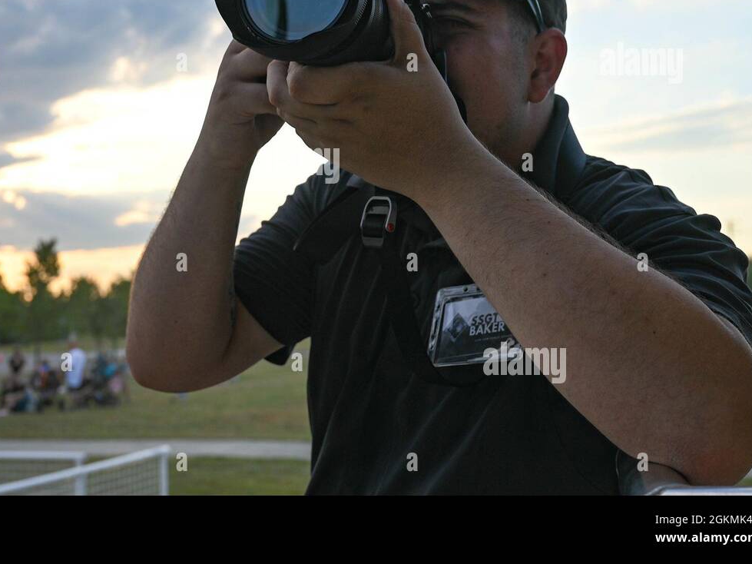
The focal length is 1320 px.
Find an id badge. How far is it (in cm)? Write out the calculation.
Pixel: (467, 328)
Opposite edges: (434, 306), (511, 356)
Size in the image = √((511 - 434)² + (356 - 306)²) = 92 px
Actual size ≈ 8.1 cm
Depth = focal length · actual size / size in the image = 1320 · 8.1 / 92 = 116.2 cm
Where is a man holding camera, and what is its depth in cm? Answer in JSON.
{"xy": [447, 243], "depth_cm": 113.3}
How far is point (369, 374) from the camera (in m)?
1.254
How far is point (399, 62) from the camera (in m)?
1.050
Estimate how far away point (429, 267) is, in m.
1.249
